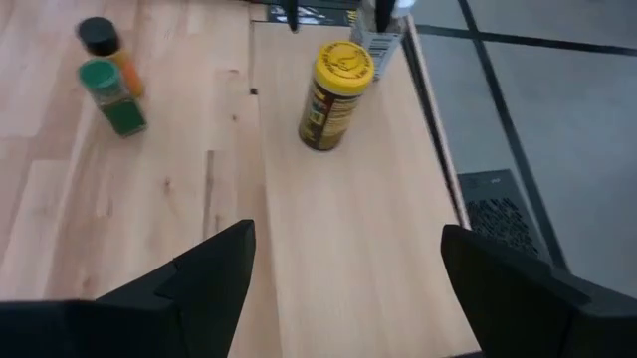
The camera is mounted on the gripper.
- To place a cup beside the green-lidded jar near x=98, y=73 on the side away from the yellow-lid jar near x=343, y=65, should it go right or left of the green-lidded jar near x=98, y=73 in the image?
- Left.
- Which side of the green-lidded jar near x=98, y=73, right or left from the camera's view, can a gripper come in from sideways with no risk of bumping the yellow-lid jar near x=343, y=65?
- Left.
